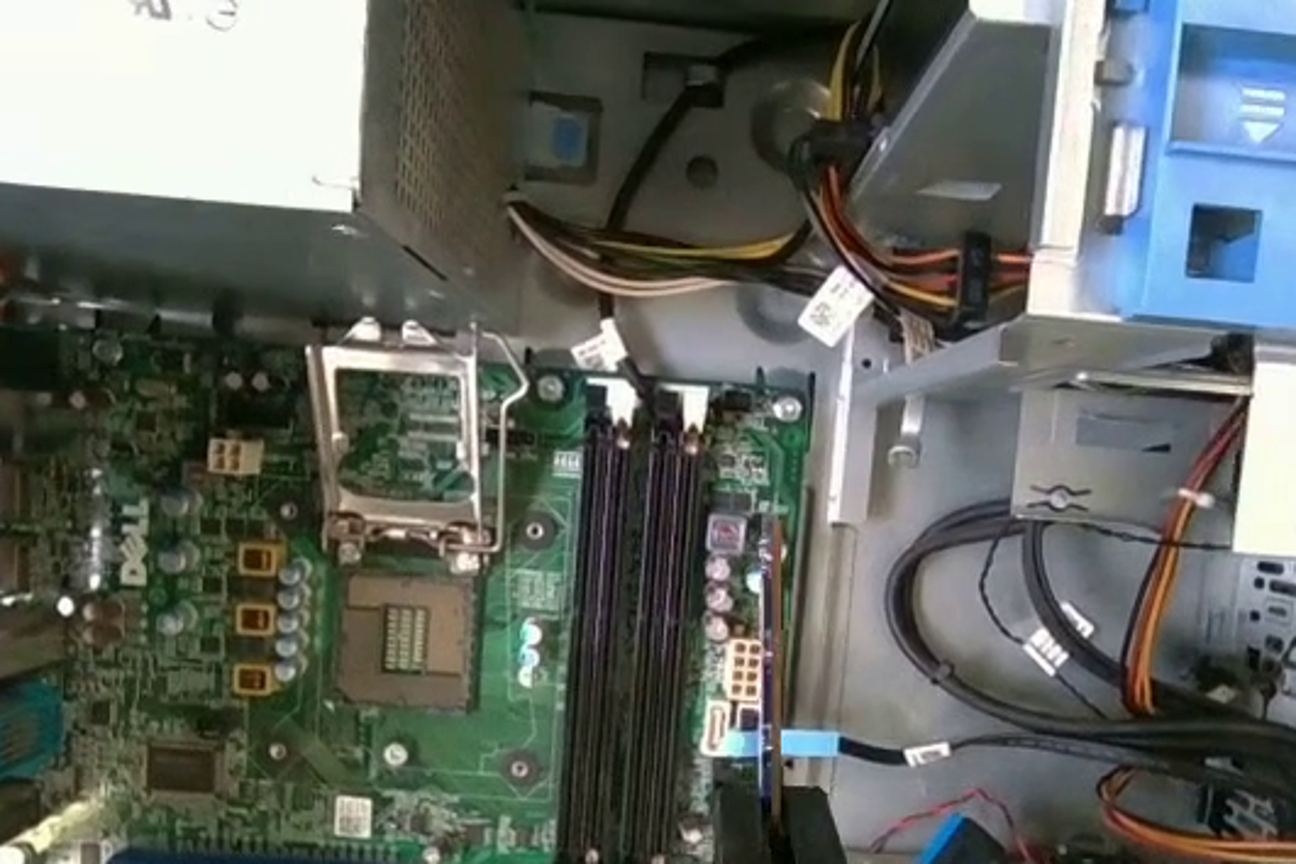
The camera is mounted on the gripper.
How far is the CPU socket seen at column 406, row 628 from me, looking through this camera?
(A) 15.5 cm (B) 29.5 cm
B
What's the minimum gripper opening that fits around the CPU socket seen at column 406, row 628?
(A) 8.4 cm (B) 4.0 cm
B
